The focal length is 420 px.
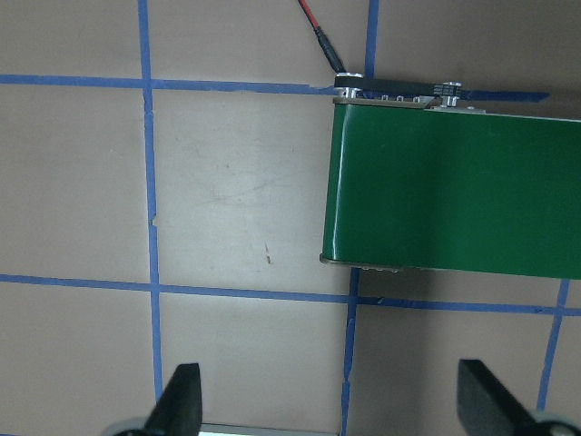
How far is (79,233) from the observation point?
50.3 cm

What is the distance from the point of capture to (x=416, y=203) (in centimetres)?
39.8

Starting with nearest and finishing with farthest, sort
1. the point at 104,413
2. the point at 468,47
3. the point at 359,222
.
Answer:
the point at 359,222, the point at 468,47, the point at 104,413

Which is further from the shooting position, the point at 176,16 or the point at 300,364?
the point at 300,364

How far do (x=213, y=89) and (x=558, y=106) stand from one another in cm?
36.5

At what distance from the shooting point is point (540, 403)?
0.520 meters

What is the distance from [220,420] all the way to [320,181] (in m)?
0.341

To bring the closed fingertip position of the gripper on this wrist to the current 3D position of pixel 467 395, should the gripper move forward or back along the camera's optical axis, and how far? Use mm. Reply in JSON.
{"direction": "back", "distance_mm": 25}

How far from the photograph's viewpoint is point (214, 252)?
1.636 feet

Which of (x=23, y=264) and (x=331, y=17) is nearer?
(x=331, y=17)

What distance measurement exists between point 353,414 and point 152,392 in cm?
26.2

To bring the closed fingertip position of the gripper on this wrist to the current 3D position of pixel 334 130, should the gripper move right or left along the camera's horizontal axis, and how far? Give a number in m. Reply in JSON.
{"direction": "right", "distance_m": 0.026}

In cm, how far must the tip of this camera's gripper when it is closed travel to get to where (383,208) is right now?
26.1

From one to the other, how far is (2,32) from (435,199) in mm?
489

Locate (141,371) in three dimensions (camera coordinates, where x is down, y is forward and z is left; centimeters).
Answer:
(19.6, 54.3, 19.6)

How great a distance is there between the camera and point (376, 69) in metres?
0.440

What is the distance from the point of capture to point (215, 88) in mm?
454

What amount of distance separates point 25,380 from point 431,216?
55.4 centimetres

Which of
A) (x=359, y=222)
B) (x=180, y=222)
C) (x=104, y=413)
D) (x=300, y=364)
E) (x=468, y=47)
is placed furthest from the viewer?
(x=104, y=413)

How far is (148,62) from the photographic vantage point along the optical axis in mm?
452

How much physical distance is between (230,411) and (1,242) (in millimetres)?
354

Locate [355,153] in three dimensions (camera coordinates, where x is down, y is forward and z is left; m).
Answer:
(-0.062, 0.392, -0.058)

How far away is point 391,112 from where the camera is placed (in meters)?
0.380

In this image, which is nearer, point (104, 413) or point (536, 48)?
point (536, 48)

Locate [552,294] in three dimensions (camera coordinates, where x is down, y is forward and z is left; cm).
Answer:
(8.7, 48.6, -30.0)

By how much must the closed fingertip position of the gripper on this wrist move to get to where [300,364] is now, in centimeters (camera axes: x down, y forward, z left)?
(12.4, 36.7, 0.4)

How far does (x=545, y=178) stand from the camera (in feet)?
1.275
